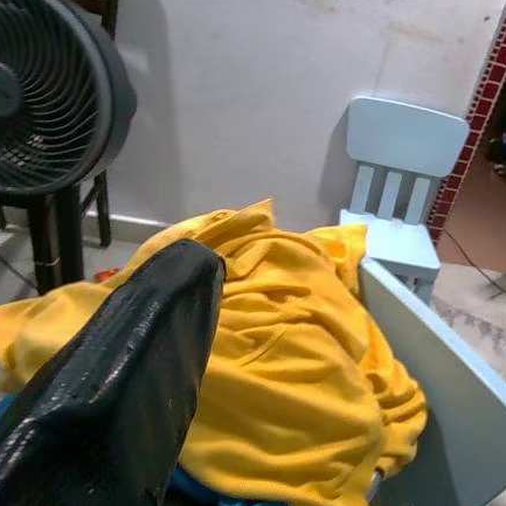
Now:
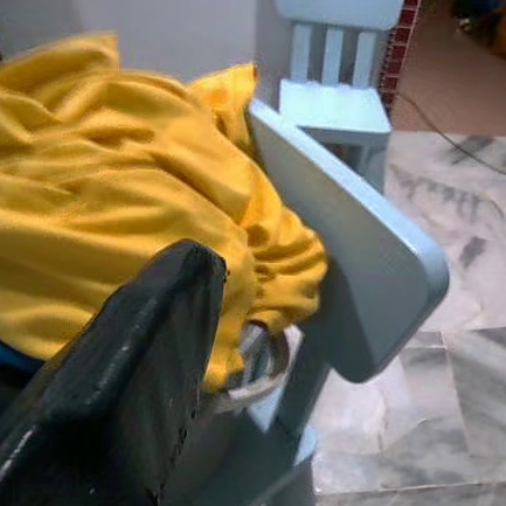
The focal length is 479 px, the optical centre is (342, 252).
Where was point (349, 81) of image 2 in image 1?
[402, 216]
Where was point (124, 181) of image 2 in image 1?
[296, 336]
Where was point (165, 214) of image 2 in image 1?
[324, 367]
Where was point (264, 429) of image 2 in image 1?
out of view
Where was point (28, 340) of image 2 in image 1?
[210, 471]
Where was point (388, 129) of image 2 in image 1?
[438, 265]
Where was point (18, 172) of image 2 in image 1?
hidden
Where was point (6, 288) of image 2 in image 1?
[197, 421]
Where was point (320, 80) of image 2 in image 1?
[376, 213]
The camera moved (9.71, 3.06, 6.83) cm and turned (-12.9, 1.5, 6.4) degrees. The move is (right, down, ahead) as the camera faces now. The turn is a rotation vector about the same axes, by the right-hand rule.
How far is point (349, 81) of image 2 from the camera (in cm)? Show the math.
Match in image 1: (402, 216)
Lens distortion: small
Without the rotation = (402, 216) rotated by (12.9, -1.5, -6.4) degrees = (381, 98)
Parallax in x = 381 - 349 = 32 px
Pixels from centre = 381 - 342 = 39 px
Depth = (focal length * move right - pixels from centre * move ahead) / parallax = (479 * 9.71 - 39 * 6.83) / 32 = (4651.09 - 266.37) / 32 = 4384.72 / 32 = 137.0 cm
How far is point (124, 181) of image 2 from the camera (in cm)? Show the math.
Match in image 1: (296, 336)
Lens distortion: small
Without the rotation = (296, 336) rotated by (12.9, -1.5, -6.4) degrees = (288, 233)
Parallax in x = 288 - 124 = 164 px
Pixels from centre = 288 - 342 = -54 px
Depth = (focal length * move right - pixels from centre * move ahead) / parallax = (479 * 9.71 - (-54) * 6.83) / 164 = (4651.09 - (-368.82)) / 164 = 5019.91 / 164 = 30.6 cm
